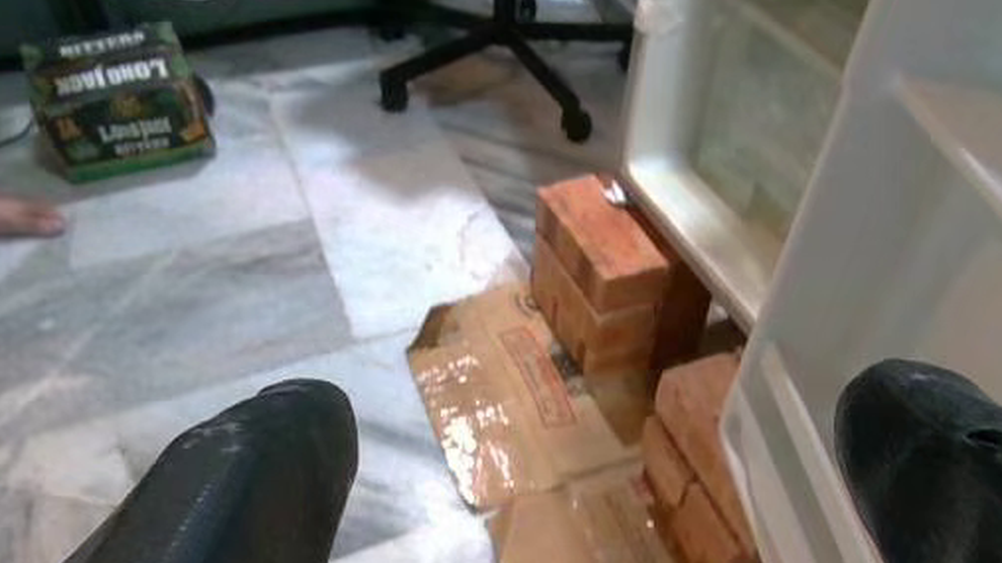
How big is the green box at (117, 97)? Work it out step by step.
Physical size ≈ 22.5 cm
Opposite edges: (104, 34), (133, 171)
Size in pixels = √((133 − 104)² + (171 − 34)²) = 140 px
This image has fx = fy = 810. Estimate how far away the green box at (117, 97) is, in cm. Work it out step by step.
Depth = focal length × physical size / size in pixels = 810 × 22.5 / 140 = 130.2 cm
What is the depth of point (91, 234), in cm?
123.1
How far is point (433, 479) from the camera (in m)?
0.961
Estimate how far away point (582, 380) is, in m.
1.073
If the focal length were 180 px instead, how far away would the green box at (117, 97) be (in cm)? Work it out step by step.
Depth = focal length × physical size / size in pixels = 180 × 22.5 / 140 = 28.9 cm
